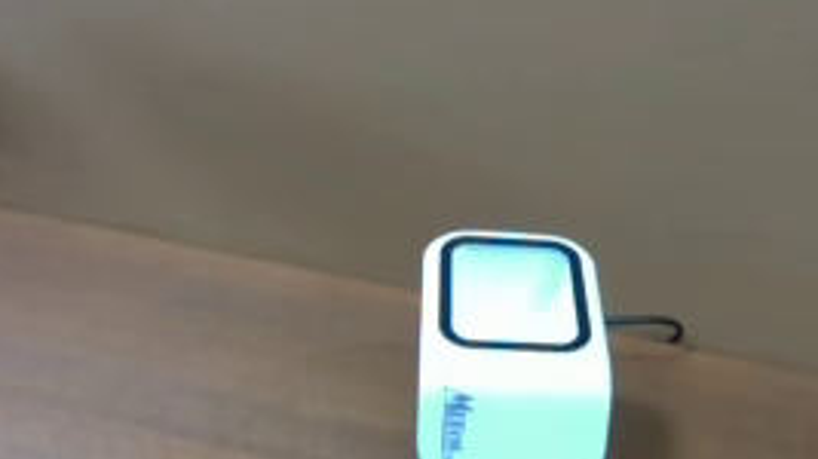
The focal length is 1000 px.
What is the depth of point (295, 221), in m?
0.70
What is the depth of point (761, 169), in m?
0.58
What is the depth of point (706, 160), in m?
0.59
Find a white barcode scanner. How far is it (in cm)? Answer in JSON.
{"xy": [513, 399], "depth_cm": 45.2}
